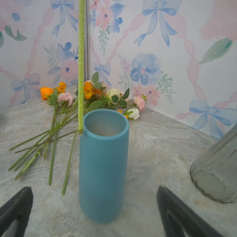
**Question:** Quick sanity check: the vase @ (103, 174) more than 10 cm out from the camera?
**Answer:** yep

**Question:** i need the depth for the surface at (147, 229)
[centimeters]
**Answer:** The camera is separated from the surface at (147, 229) by 29 cm.

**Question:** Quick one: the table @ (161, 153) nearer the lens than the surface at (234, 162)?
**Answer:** nope

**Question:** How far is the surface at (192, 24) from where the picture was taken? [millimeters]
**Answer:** The range from the camera to the surface at (192, 24) is 500 mm.

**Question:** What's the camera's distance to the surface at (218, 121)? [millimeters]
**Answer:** The surface at (218, 121) lies at roughly 562 mm from the camera.

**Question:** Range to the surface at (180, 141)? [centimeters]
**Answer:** The distance from the camera to the surface at (180, 141) is 52 cm.

